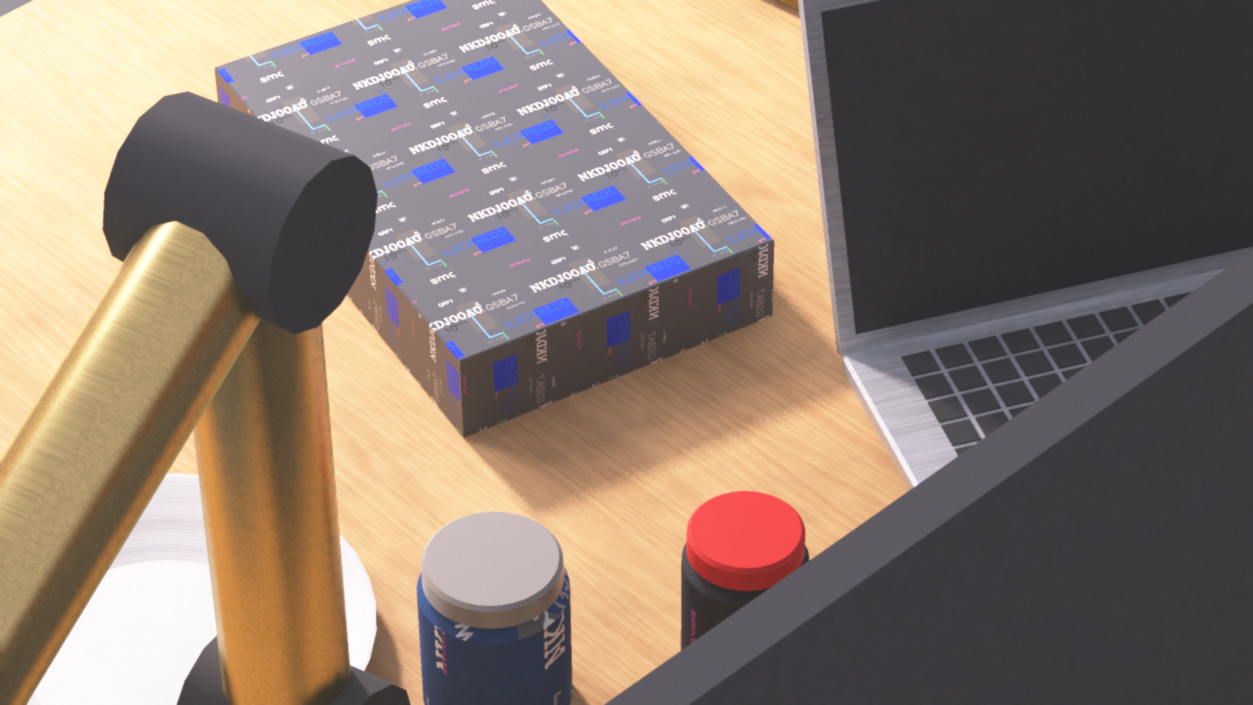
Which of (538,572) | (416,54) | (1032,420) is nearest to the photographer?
(1032,420)

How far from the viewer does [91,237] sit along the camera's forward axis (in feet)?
6.711

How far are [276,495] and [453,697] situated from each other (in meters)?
0.276

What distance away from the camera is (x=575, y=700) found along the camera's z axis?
1779 mm

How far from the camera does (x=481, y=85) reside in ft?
6.752

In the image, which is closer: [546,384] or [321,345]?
[321,345]

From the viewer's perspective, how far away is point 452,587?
1701mm

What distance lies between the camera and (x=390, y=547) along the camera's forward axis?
1.859 m

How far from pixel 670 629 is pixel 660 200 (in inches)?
10.82

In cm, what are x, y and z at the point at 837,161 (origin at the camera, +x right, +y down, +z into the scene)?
(11.0, -10.0, 191.5)

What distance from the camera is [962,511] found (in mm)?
1307

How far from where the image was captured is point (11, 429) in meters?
1.927

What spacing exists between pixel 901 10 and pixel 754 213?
0.200 m

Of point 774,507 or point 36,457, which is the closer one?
point 36,457

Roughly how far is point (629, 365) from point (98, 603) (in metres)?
0.317

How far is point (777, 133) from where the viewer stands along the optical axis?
2.112 meters

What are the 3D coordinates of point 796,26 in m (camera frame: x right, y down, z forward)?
(0.101, -0.195, 2.190)

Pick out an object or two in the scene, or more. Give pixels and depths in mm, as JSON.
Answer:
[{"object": "box", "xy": [513, 203], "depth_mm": 1979}]
